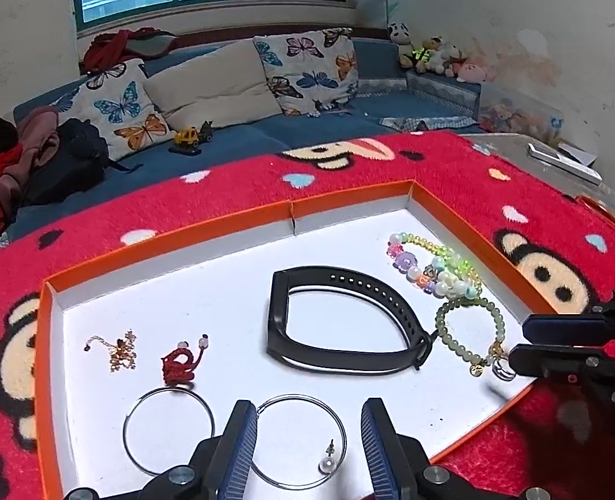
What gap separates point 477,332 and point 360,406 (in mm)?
98

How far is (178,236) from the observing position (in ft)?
0.726

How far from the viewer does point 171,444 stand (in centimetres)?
13.9

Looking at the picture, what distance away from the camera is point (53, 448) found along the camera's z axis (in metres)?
0.113

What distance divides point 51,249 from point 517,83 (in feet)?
7.171

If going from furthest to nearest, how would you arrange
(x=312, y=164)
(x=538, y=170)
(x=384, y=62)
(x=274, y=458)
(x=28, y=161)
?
1. (x=384, y=62)
2. (x=28, y=161)
3. (x=538, y=170)
4. (x=312, y=164)
5. (x=274, y=458)

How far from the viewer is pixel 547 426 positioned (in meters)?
0.151

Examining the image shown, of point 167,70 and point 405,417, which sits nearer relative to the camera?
point 405,417

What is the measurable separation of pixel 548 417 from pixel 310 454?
147 mm

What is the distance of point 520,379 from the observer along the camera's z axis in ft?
0.576

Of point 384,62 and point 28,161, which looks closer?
point 28,161

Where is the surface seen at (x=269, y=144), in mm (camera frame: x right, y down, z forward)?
(-144, -414, 1307)

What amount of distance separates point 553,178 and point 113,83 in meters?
1.600

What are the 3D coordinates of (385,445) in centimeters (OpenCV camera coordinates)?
(2.1, 5.1, 8.1)

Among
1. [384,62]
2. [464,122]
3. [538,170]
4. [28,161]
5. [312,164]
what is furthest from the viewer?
[384,62]

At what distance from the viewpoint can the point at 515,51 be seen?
4.963 feet

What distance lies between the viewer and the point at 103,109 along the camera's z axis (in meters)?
1.244

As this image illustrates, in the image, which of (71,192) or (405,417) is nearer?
(405,417)

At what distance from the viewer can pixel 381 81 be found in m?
2.010

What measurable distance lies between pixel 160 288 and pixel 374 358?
0.471 ft

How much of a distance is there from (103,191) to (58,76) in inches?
36.34

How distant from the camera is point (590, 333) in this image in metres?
0.142

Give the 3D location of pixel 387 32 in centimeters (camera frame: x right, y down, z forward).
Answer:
(55.0, -158.8, 210.8)
